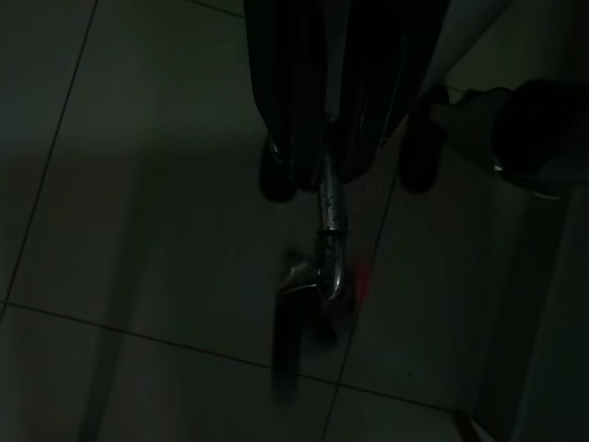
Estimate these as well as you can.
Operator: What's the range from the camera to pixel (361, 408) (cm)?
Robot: 68.3
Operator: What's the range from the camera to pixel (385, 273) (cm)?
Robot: 67.3
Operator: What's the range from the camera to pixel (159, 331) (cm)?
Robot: 65.1
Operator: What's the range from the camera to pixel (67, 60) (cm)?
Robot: 62.0
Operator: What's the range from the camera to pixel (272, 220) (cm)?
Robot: 65.2
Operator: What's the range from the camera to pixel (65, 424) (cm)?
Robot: 64.2
